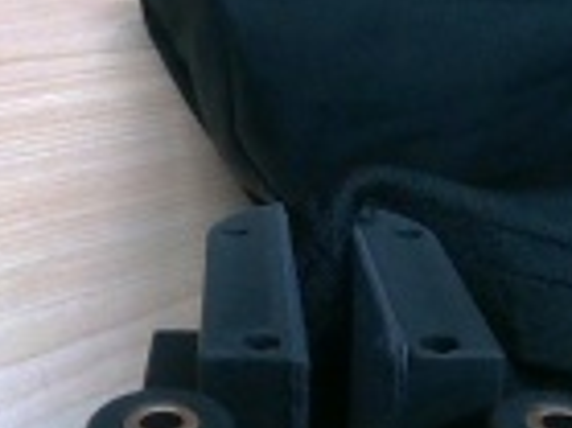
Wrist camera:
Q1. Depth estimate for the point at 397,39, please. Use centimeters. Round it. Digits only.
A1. 30

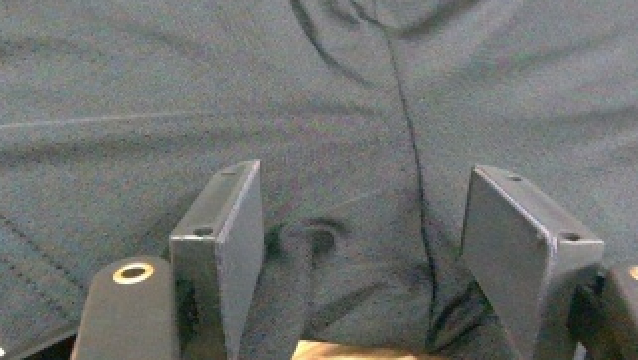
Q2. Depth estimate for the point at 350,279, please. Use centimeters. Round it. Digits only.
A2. 11

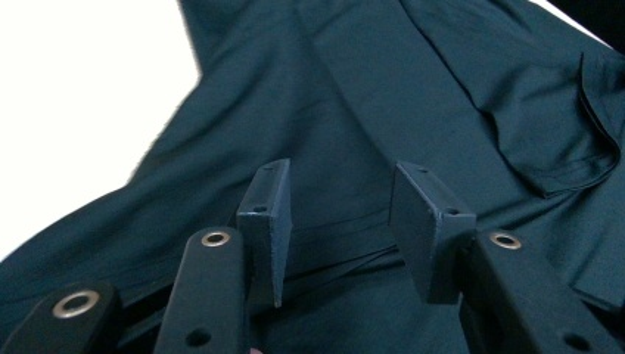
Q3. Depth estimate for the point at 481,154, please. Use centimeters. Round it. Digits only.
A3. 20

